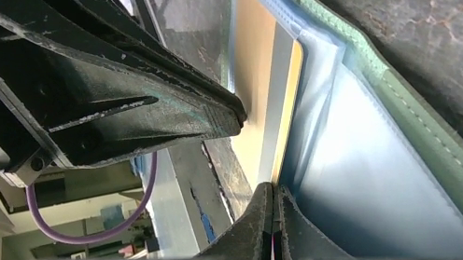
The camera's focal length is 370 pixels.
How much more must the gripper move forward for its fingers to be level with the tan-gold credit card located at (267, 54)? 31 millimetres
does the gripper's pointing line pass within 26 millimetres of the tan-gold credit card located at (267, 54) no
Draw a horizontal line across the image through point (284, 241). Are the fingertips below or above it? above
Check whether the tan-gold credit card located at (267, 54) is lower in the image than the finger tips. no
